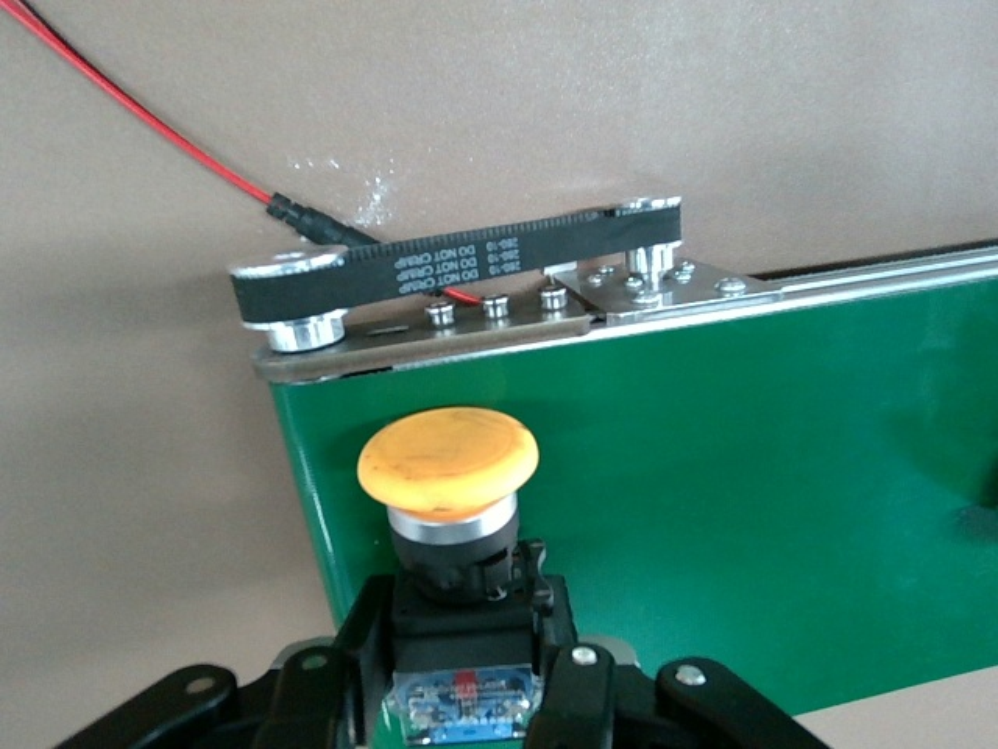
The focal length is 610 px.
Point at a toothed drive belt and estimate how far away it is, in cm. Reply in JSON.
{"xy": [468, 262], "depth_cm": 15.0}
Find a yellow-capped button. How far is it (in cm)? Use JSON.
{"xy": [449, 462], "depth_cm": 12.3}
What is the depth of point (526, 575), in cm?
14.5
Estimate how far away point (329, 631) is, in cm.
24.9
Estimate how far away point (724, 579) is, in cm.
18.4
